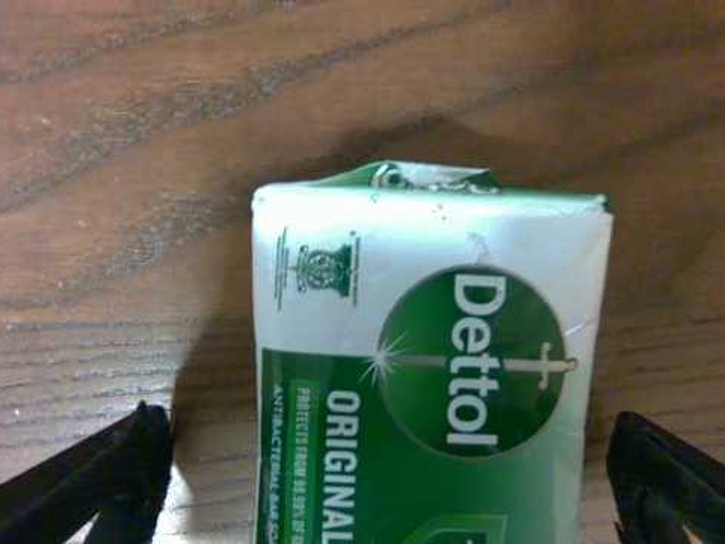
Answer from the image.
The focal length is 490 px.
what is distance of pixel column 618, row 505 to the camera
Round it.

In camera coordinates, pixel column 618, row 505 has a depth of 9 cm.

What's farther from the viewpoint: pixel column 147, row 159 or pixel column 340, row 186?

Between pixel column 340, row 186 and pixel column 147, row 159, the one that lies farther from the camera is pixel column 147, row 159.

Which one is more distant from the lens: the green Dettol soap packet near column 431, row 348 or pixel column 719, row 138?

When the green Dettol soap packet near column 431, row 348 and pixel column 719, row 138 are compared by camera distance, the farther is pixel column 719, row 138.

